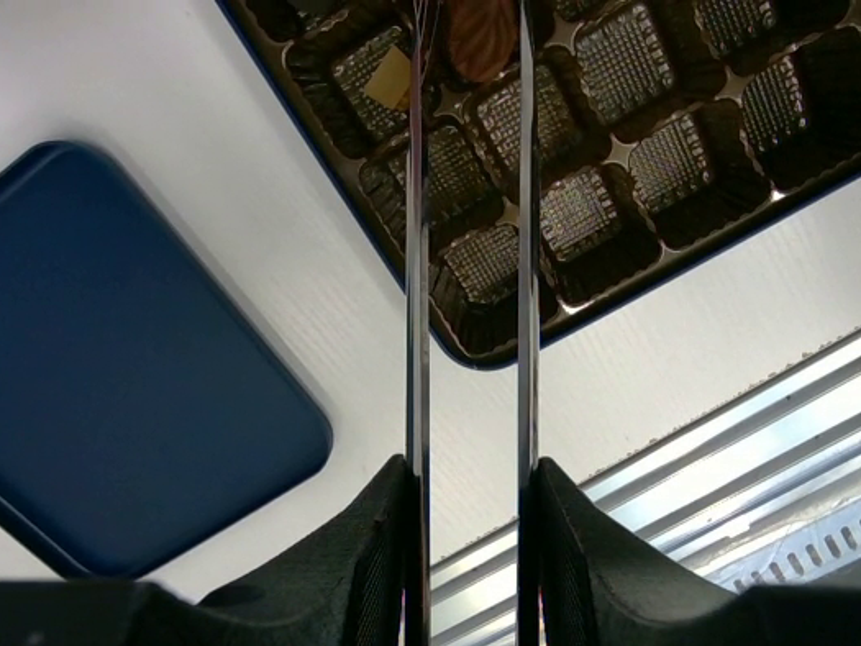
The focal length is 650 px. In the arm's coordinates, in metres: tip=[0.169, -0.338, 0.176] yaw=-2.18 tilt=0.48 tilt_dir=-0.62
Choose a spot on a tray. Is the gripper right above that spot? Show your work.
Tray: pixel (689, 81)
Going straight down, the gripper lands at: (471, 323)
Error right in the image ≈ 0.081 m
Error up in the image ≈ 0.092 m
Image right, in the arm's axes = (cos(yaw), sin(yaw)) = (cos(-2.18), sin(-2.18)) = (-0.572, -0.820)
Image up, in the arm's axes = (-sin(yaw), cos(yaw)) = (0.820, -0.572)
Move = error right × image right + error up × image up = 0.081 × (-0.572, -0.820) + 0.092 × (0.820, -0.572) = (0.029, -0.119) m
New position = tip + move = (0.169, -0.338) + (0.029, -0.119) = (0.198, -0.457) m
Length of the move = √(0.029² + (-0.119)²) = 0.122 m
Lined up (within 0.02 m)? 0.122 ≥ 0.02, so no
